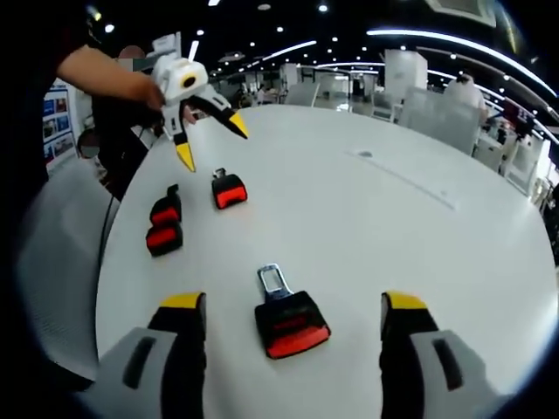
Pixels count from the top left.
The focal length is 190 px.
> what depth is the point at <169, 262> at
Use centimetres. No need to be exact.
19 cm
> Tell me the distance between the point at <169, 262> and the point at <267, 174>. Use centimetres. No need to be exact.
24 cm
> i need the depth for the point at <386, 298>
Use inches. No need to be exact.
4 in
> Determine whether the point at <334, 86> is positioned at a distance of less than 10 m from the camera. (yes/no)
Yes
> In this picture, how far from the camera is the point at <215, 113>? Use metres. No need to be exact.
0.25 m
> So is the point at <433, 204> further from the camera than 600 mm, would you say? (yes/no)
No
